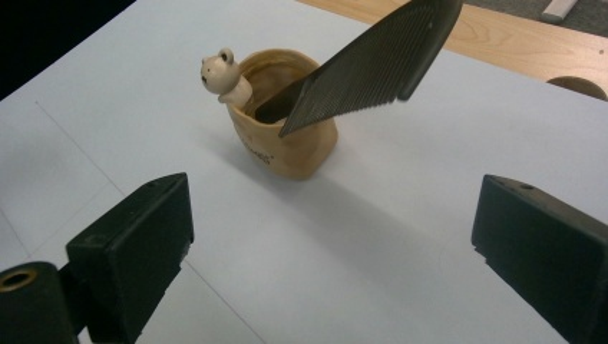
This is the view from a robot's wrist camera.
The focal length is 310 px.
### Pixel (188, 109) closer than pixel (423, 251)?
nope

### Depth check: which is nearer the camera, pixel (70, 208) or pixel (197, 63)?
The nearer one is pixel (70, 208).

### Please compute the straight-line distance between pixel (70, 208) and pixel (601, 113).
The distance is about 46.6 centimetres.

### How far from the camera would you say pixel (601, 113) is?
I'd say 24.2 centimetres.

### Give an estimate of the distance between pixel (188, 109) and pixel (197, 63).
It's about 7.1 centimetres.

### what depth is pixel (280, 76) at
Around 25.5 centimetres.

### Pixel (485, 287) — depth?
Depth: 20.0 centimetres.

